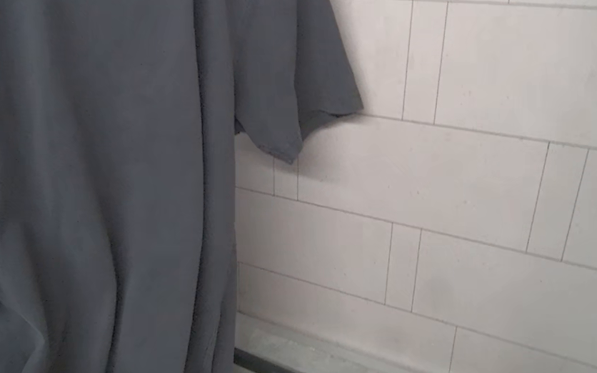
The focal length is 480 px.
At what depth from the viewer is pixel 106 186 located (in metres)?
0.445

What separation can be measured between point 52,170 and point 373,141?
352 mm

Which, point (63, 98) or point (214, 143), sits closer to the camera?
point (63, 98)

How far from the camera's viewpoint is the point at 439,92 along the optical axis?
1.757 ft

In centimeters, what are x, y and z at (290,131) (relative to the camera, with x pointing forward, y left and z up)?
(52.3, 1.0, 5.7)

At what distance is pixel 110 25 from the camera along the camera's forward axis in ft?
1.308

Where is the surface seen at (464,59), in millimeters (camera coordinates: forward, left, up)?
(513, -179, 129)

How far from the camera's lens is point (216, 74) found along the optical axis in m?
0.450

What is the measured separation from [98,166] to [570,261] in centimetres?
51.2

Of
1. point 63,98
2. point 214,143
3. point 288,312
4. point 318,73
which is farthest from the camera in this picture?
point 288,312

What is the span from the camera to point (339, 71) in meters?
0.534

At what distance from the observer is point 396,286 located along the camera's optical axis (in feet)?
2.125

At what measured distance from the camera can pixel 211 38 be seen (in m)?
0.438

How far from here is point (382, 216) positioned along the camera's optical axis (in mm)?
619

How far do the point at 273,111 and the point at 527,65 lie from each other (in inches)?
10.60

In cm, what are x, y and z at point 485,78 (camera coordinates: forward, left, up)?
(51.3, -20.1, 11.0)

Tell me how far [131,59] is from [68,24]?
0.183 ft

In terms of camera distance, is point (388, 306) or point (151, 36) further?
point (388, 306)

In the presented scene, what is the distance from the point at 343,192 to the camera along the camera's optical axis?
62.7cm

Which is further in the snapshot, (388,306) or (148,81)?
(388,306)

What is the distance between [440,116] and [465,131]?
31 mm

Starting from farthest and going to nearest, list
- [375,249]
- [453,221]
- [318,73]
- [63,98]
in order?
[375,249]
[453,221]
[318,73]
[63,98]

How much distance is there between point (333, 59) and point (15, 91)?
0.309 metres
